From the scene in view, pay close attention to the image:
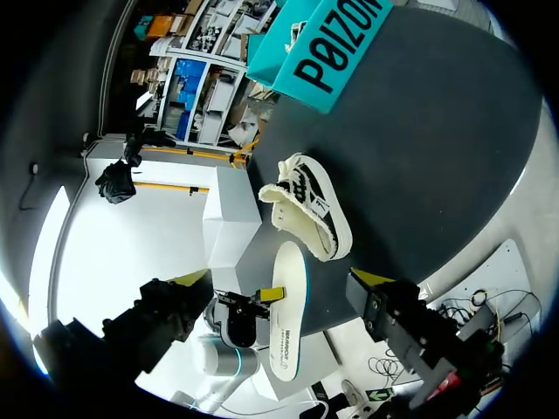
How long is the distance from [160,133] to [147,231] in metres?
1.191

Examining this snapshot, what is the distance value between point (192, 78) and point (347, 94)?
7.030ft

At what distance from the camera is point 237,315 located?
296 millimetres

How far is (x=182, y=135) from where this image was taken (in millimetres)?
2126

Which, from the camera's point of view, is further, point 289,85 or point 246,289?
point 246,289

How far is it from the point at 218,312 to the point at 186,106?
7.657 ft

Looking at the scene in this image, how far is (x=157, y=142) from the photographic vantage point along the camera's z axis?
171.9 cm

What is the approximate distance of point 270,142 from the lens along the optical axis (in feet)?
2.061

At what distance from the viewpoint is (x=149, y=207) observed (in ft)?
5.444

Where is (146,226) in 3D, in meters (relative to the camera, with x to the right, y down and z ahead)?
(-1.373, 0.191, 1.507)

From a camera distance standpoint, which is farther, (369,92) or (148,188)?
(148,188)

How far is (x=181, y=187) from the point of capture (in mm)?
1514

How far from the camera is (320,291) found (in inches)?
14.76

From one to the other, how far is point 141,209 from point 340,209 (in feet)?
6.750

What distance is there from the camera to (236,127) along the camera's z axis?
2545 mm

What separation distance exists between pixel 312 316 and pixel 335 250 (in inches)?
8.21

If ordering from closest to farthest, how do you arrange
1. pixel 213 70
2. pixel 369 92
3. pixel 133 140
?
pixel 369 92, pixel 133 140, pixel 213 70

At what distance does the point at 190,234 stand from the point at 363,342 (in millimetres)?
1833

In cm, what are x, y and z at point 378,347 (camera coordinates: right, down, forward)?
(65.1, 93.1, 82.0)

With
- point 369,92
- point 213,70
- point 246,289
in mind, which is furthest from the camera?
point 213,70

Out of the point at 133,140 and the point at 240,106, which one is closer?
the point at 133,140

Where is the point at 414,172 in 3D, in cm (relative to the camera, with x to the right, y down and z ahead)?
(20.5, -5.4, 22.3)

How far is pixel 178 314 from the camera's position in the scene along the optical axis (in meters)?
0.066
